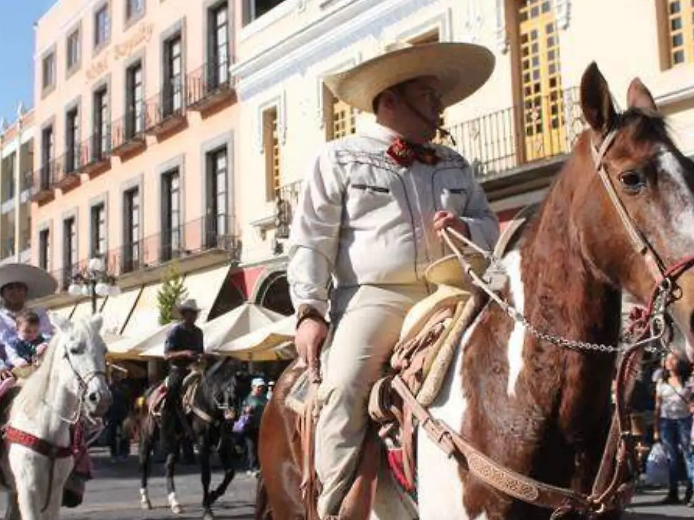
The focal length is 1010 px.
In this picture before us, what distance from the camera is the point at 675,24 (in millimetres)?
15190

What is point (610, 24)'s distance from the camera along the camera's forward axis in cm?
1574

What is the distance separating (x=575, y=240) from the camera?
9.78 feet

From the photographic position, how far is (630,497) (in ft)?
10.3

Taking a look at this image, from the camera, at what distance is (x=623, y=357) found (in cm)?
295

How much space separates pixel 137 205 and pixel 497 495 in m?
27.6

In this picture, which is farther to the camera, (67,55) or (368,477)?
(67,55)

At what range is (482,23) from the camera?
1760 centimetres

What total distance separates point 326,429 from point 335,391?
0.14 metres

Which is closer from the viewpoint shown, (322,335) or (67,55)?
(322,335)

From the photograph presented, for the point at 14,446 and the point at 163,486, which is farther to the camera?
the point at 163,486

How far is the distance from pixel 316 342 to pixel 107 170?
2873 cm

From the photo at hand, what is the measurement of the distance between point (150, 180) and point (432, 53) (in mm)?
25377

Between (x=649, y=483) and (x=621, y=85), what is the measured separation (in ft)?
19.4

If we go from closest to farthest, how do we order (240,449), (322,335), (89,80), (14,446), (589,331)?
(589,331) → (322,335) → (14,446) → (240,449) → (89,80)

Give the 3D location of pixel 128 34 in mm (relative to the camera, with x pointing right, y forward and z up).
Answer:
(-6618, 30296, 6824)

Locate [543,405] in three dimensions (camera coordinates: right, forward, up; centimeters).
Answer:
(56, 298, -42)

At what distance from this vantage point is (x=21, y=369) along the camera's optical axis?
715cm

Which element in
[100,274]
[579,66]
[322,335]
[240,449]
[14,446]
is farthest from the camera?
[100,274]

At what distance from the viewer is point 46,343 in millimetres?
7386

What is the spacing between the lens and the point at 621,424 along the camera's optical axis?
2983 mm

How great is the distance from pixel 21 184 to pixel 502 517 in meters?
39.0

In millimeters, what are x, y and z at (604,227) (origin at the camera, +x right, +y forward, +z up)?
(706, 2872, 88)
